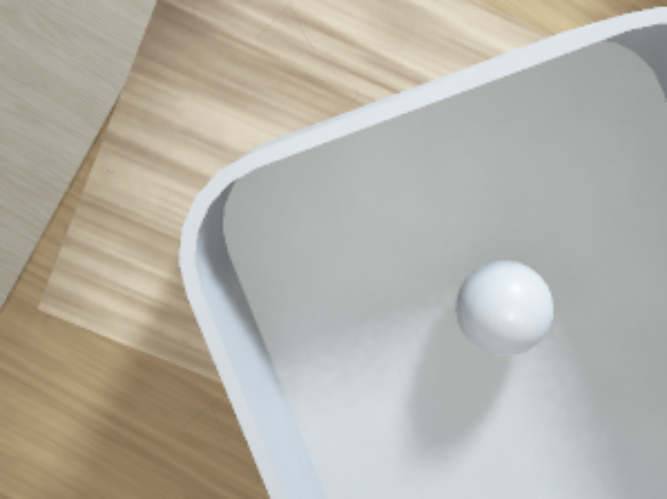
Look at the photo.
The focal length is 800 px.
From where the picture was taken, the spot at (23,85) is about one hundred twenty-eight centimetres away.
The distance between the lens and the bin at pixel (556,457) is thirty-eight centimetres.
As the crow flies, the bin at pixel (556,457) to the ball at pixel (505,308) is ten centimetres.
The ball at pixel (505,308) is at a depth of thirty-three centimetres.
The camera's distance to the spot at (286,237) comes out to thirty-six centimetres.
